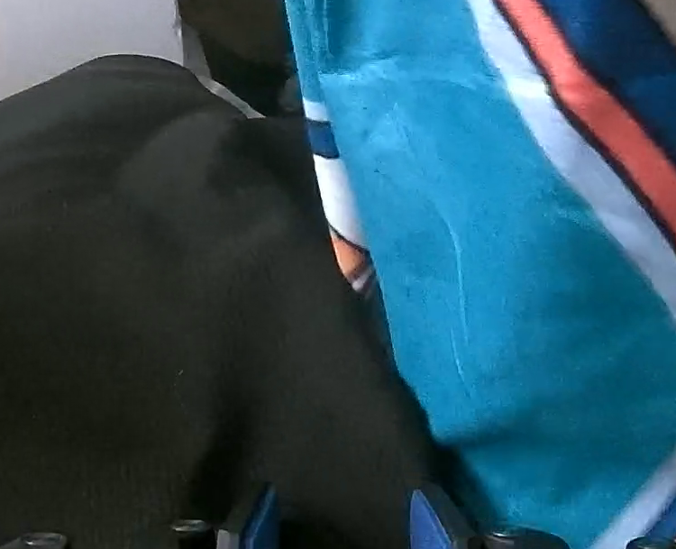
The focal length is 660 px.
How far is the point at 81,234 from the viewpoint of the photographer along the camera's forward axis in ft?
0.787

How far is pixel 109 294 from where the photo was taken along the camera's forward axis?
8.63 inches

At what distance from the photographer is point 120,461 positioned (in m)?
0.178

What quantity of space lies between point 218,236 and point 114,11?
24.2 centimetres

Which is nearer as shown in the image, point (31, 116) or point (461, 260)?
point (461, 260)

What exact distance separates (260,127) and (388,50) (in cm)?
16.8

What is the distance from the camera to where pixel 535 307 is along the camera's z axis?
133mm

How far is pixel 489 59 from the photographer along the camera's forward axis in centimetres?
10.9

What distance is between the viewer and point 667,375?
0.416ft

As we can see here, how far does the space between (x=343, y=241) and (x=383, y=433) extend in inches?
2.55

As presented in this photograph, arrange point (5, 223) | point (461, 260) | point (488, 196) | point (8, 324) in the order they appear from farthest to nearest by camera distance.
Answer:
point (5, 223), point (8, 324), point (461, 260), point (488, 196)

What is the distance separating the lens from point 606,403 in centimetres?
14.3

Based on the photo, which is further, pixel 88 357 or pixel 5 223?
pixel 5 223

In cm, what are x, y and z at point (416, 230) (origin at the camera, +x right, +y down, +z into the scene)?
(1.9, -1.1, 16.5)

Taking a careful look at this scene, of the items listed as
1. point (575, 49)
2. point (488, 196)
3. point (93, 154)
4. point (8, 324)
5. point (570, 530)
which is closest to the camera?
point (575, 49)

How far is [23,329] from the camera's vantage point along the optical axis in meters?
0.204

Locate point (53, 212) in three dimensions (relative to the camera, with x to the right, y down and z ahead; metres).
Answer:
(-0.112, -0.026, 0.248)

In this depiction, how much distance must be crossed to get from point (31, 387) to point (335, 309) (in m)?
0.102

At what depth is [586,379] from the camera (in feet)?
0.458

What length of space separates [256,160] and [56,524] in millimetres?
169

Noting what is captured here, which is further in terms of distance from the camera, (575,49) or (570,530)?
(570,530)

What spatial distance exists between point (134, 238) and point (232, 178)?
1.89 inches

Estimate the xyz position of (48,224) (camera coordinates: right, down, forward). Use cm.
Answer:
(-11.2, -2.1, 24.3)
